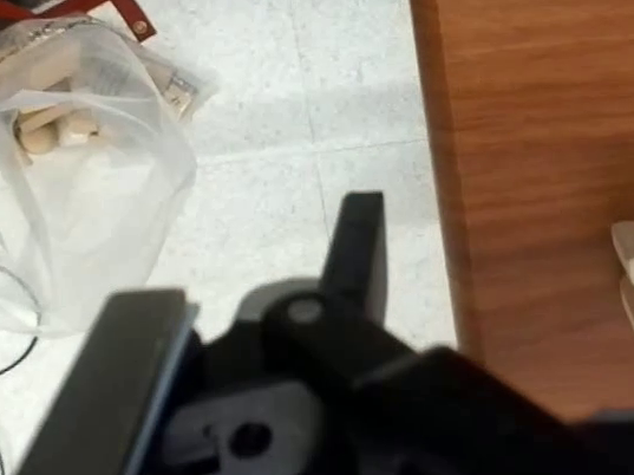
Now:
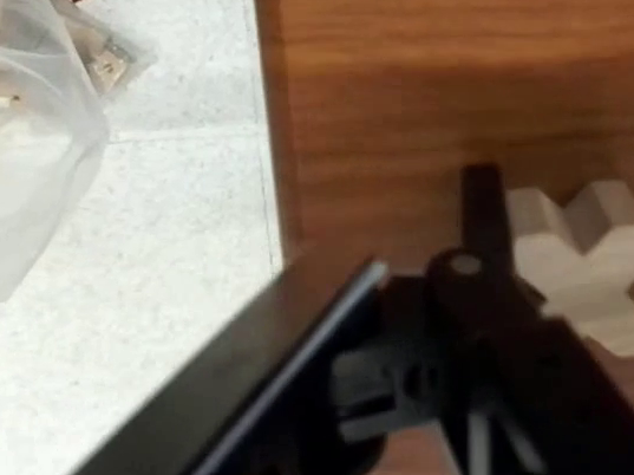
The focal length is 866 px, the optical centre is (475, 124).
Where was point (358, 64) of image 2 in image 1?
[504, 142]
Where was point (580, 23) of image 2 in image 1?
out of view
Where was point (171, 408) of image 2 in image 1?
on the gripper
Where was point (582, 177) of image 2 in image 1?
out of view
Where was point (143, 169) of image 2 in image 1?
[210, 191]
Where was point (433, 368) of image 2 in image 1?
on the gripper
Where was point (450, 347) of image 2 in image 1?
on the gripper
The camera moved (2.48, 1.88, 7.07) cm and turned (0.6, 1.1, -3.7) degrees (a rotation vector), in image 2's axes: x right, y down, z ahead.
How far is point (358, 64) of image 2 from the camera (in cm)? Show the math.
Same point in image 1: (504, 142)
Lens distortion: small
Corrected for the turn = (504, 142) rotated by (-0.6, -1.1, 3.7) degrees = (486, 152)
Parallax in x = 486 - 358 = 128 px
Pixels from centre = 486 - 475 = 11 px
Depth = (focal length * move right - pixels from centre * move ahead) / parallax = (866 * 2.48 - 11 * 7.07) / 128 = (2147.68 - 77.77) / 128 = 2069.91 / 128 = 16.2 cm
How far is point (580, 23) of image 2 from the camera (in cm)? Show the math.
Same point in image 1: out of view, so can't triangulate
Estimated depth ≈ 16.2 cm
